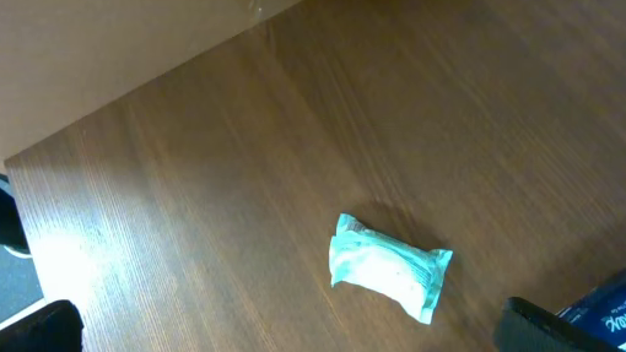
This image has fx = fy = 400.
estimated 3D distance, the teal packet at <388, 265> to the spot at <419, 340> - 85 mm
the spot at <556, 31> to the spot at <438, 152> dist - 230 mm
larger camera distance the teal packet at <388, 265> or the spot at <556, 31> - The spot at <556, 31>
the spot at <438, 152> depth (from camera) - 466 mm
